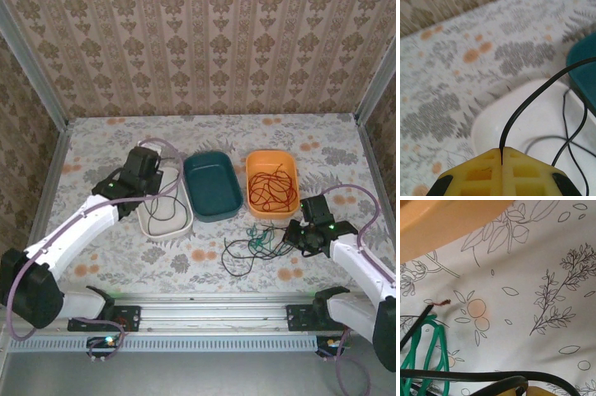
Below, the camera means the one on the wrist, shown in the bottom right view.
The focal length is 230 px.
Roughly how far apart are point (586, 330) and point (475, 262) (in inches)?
2.84

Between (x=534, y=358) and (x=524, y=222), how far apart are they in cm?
7.4

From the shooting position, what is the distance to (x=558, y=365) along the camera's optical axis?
12.4cm

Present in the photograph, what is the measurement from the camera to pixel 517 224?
0.125 m

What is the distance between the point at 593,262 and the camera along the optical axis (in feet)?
0.364

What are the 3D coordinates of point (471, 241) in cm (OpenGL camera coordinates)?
(-1.5, 3.2, -13.7)

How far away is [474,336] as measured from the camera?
0.144 m

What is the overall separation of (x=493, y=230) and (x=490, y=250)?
0.011m

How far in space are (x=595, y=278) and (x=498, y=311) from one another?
56 mm

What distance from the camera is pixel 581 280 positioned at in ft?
0.375

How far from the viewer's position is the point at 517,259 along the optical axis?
0.127 metres

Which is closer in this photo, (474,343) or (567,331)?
(567,331)

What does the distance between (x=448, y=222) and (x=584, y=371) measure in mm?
97

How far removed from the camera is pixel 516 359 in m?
0.134

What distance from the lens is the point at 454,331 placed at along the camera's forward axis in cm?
14.9

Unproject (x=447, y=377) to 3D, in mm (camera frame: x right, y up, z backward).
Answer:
(-22, -35, -103)

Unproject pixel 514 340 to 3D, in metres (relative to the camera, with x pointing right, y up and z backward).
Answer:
(0.009, -0.025, -0.133)

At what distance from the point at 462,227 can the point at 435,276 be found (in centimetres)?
4.9

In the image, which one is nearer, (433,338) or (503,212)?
(503,212)

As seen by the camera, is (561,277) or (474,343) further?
(474,343)

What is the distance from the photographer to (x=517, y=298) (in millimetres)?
130
